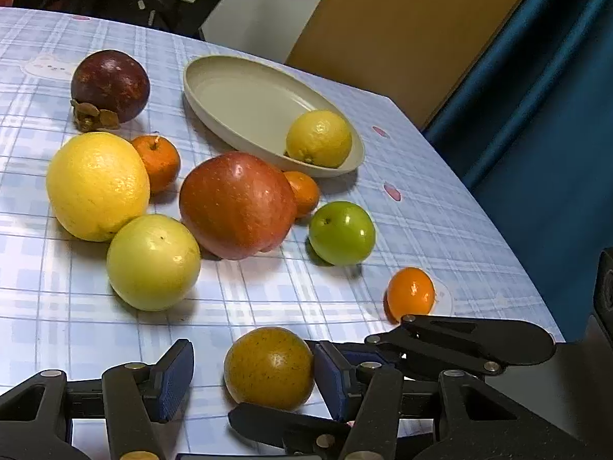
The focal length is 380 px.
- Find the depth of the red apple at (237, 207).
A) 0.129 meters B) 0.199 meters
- B
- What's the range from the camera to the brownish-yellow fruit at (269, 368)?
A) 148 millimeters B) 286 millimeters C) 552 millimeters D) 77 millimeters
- A
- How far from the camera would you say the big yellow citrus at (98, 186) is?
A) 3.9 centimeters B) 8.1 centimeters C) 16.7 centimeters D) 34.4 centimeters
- C
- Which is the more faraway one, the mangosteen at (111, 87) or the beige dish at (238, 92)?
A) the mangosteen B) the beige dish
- B
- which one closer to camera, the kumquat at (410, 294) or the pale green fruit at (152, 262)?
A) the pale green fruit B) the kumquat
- A
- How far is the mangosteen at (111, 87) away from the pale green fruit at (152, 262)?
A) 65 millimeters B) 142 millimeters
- B
